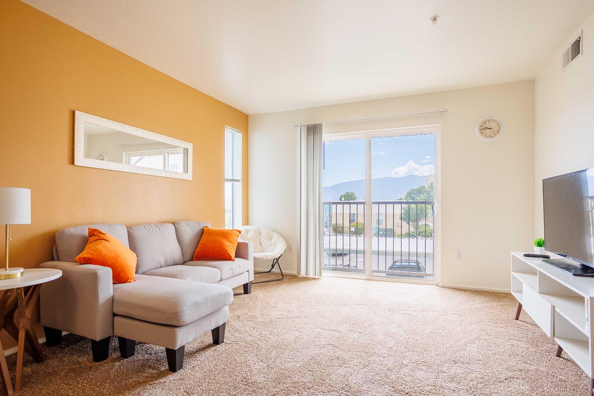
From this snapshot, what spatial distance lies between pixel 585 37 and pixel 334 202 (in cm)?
316

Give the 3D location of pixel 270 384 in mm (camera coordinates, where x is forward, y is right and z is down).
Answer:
(1838, -155, 1084)

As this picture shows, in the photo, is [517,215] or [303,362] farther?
[517,215]

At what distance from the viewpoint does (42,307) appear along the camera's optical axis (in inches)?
89.3

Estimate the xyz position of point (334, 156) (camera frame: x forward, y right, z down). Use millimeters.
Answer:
(4720, 576, -625)

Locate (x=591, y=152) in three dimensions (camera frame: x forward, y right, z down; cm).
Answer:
(237, 225, -35)

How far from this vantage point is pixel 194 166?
392cm

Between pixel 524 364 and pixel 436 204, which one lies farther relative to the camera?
pixel 436 204

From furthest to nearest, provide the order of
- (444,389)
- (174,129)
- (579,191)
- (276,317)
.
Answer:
(174,129) → (276,317) → (579,191) → (444,389)

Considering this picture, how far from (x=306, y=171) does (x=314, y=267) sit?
1.41m

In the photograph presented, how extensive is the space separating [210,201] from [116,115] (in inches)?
63.6

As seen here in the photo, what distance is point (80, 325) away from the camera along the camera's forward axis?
81.8 inches

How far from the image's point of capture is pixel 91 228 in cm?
246

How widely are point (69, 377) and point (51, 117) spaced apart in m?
1.83

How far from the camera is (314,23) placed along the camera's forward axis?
2.46m

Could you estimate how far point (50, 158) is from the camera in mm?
2394

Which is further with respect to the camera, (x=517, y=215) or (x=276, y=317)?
(x=517, y=215)

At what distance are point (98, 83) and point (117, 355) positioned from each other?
2212 millimetres

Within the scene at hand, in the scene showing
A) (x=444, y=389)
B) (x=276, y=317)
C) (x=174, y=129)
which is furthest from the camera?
(x=174, y=129)

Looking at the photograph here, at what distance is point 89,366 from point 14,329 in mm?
505

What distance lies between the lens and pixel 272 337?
8.13 feet

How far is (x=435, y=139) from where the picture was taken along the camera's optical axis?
13.6 feet

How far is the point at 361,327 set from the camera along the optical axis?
2694 mm
